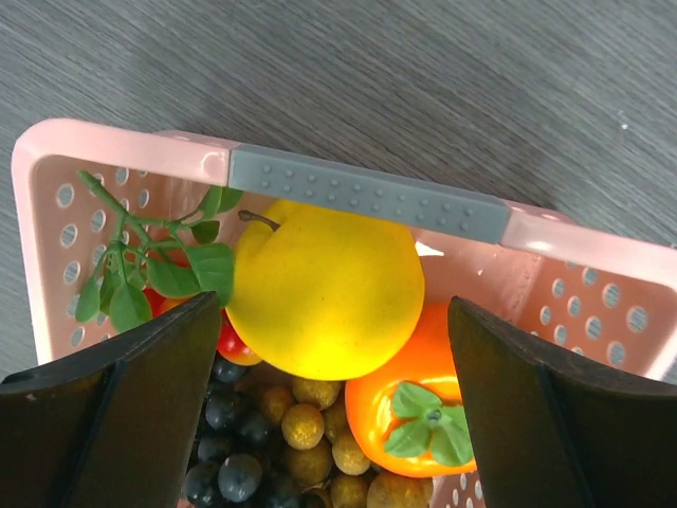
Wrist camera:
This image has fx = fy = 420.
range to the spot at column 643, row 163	18.3 centimetres
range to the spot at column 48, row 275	13.8 centimetres
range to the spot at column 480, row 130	18.3 centimetres
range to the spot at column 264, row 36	17.6 centimetres
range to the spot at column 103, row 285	16.1 centimetres
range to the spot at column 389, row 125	18.6 centimetres
